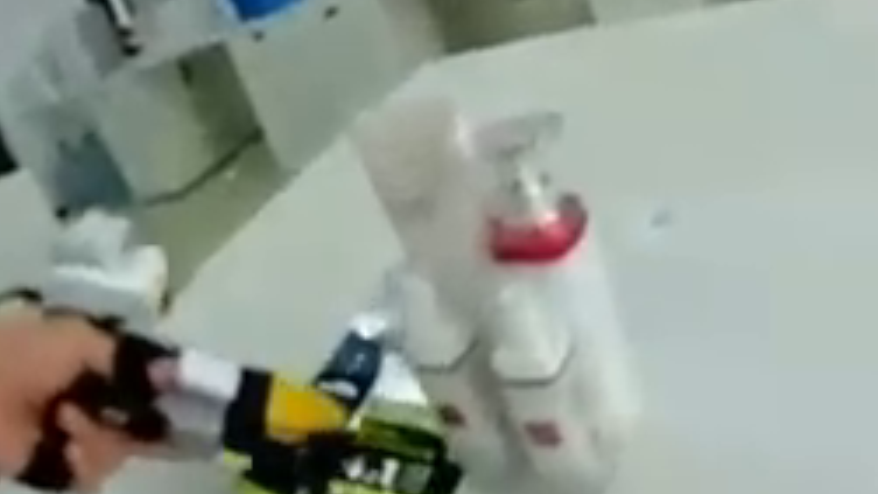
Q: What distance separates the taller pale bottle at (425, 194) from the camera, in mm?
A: 313 millimetres.
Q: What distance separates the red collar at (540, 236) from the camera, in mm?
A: 291 millimetres.
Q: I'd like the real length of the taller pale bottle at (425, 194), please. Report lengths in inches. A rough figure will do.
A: 4 inches.
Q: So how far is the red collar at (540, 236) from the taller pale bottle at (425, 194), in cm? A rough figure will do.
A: 6 centimetres.
